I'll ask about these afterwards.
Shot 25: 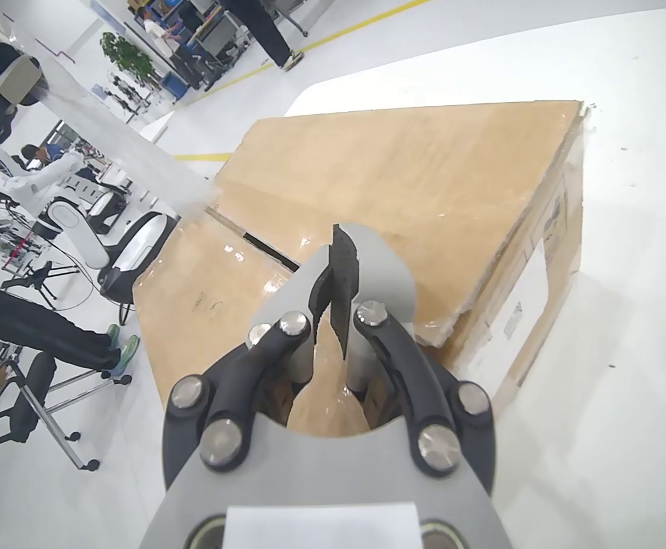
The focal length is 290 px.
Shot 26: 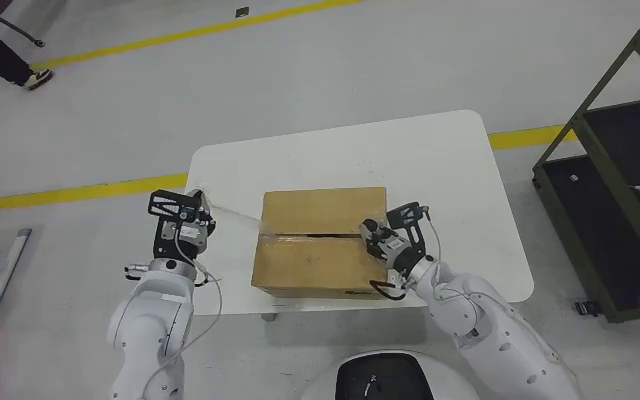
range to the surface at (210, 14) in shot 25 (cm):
412.1
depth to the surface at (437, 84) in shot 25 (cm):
40.4
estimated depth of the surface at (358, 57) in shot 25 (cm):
195.0
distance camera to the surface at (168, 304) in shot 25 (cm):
24.2
